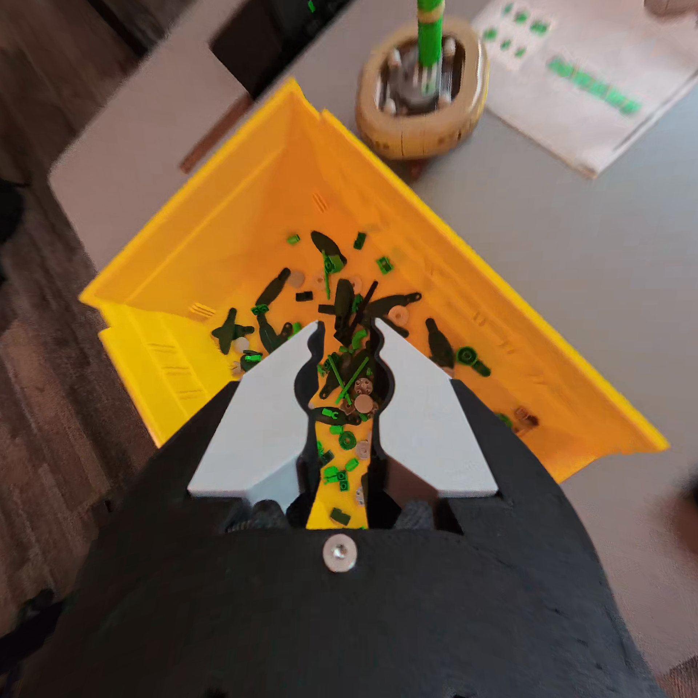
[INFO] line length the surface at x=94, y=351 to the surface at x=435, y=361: 1604 millimeters
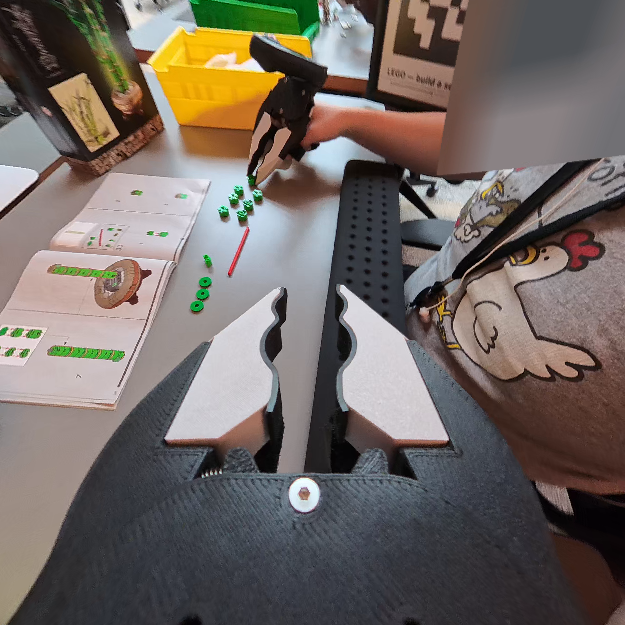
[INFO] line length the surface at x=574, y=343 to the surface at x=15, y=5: 679 millimeters
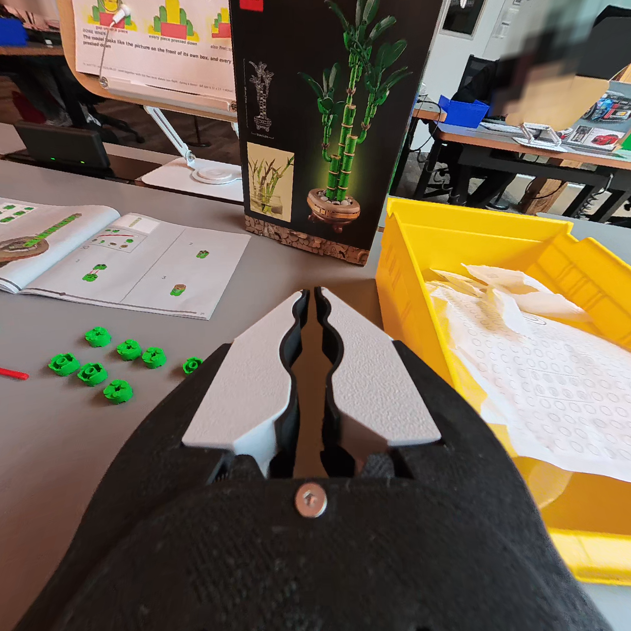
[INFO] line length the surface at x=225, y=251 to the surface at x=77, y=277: 162 millimeters
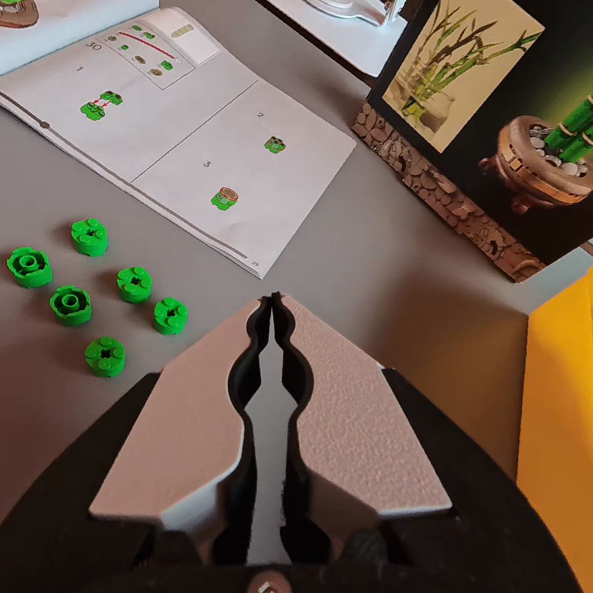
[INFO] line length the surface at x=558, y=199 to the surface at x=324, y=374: 258 millimeters
